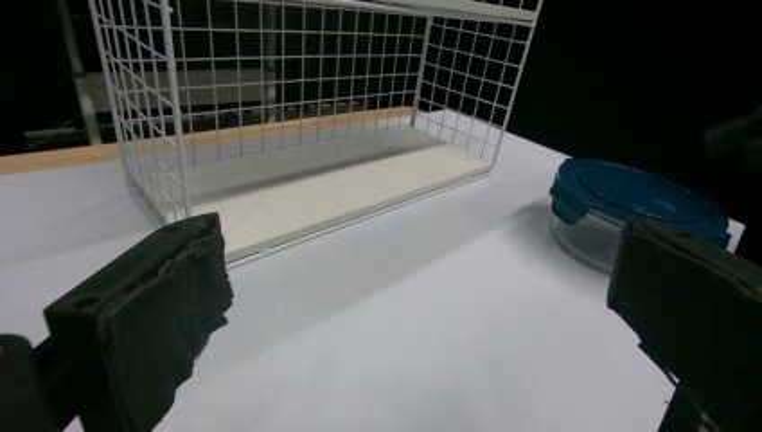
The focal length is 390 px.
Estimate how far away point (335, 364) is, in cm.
23.8
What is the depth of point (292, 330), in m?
0.256
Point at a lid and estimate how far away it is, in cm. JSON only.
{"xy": [611, 189], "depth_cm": 36.9}
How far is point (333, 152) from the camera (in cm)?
48.3
